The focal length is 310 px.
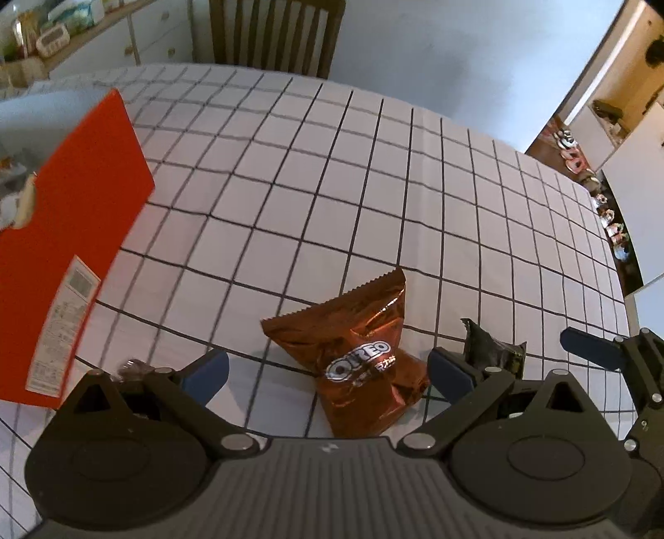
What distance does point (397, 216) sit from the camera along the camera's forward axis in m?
0.251

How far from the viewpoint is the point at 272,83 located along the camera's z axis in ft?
1.020

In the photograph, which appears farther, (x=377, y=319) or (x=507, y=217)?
(x=507, y=217)

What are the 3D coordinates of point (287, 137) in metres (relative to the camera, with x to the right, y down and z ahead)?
(-0.039, -0.132, 0.273)

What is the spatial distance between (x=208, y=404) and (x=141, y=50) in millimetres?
874

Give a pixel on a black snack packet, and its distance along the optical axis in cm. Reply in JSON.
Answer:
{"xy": [494, 353], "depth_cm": 18.2}

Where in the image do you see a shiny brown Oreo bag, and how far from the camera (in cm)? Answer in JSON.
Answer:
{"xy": [353, 357], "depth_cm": 14.7}

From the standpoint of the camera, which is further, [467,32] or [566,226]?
[467,32]

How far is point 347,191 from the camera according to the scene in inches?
10.00

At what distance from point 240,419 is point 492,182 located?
324mm

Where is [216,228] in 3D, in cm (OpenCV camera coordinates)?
(-8.5, -3.6, 22.2)

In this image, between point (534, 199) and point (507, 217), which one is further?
point (534, 199)

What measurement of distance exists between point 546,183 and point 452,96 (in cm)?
71.4

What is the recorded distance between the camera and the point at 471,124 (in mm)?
915

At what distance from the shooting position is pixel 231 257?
0.215 meters

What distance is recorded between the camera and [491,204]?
278 millimetres

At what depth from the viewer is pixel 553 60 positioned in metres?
0.583

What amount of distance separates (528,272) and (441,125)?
0.197 meters

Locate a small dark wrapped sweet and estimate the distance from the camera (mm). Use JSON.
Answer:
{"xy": [133, 367], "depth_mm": 148}

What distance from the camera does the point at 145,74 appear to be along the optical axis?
0.303m
